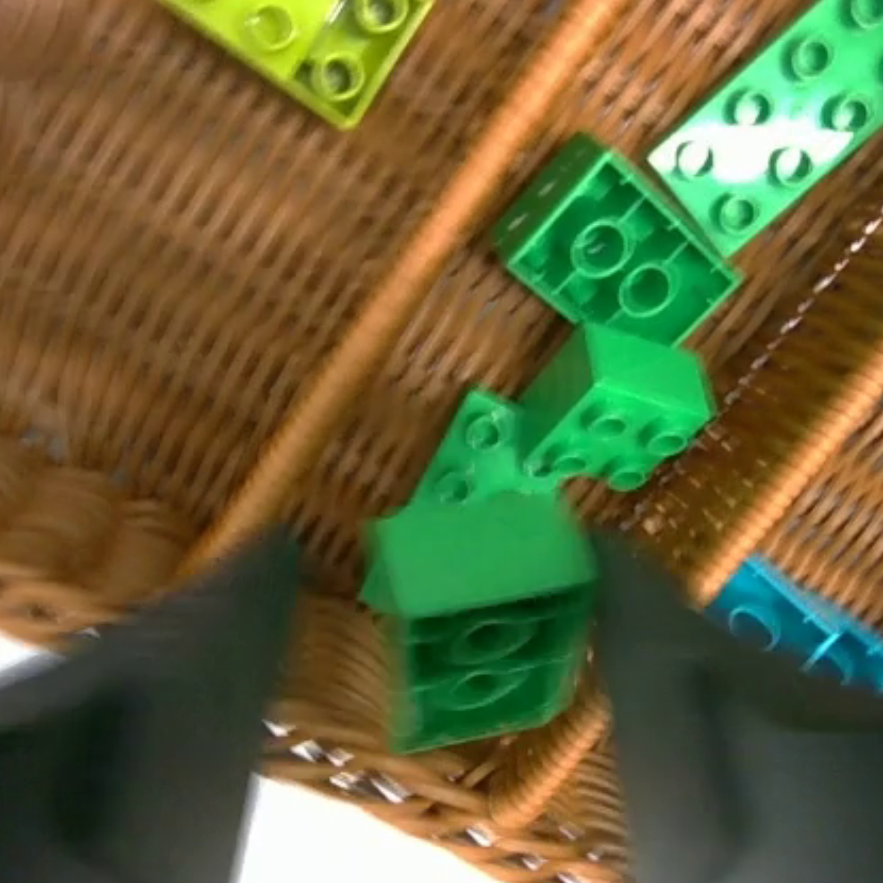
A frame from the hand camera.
If a tape measure were stretched from the dark green studded plastic brick at pixel 852,64 to the small dark green lego at pixel 590,237, which way would it unroll in the image, right or left?
Answer: left
Starting from the centre of the picture, which direction leads toward the dark green studded plastic brick at pixel 852,64, right or left?
Answer: right
If the photo were a map with north at the top, would the small dark green lego at pixel 590,237 be north of the dark green studded plastic brick at pixel 852,64?
Answer: no
